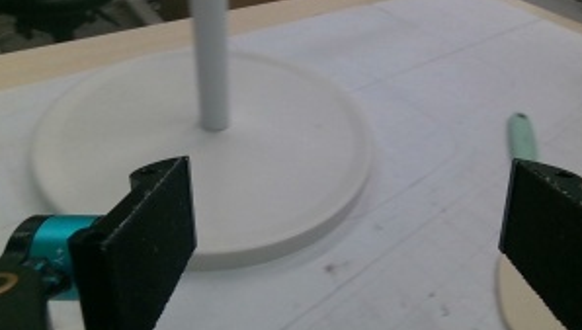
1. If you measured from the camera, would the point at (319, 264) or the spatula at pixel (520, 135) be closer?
the point at (319, 264)
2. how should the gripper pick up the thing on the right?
close the fingers gently around its narrow green handle.
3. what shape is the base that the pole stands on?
it's a flat, round disc.
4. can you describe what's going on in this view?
a gripper with two black fingers is open over a white, slightly marked work surface. a big round white disc with an upright pole sits behind the left finger, and something with a green handle and a pale wide end is partly hidden by the right one.
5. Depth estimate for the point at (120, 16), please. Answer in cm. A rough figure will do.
168 centimeters
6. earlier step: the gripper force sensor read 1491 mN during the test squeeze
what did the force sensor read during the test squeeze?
1491 mN
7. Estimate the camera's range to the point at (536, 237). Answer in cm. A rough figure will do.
9 centimeters
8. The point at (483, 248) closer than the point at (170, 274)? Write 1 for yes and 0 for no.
0
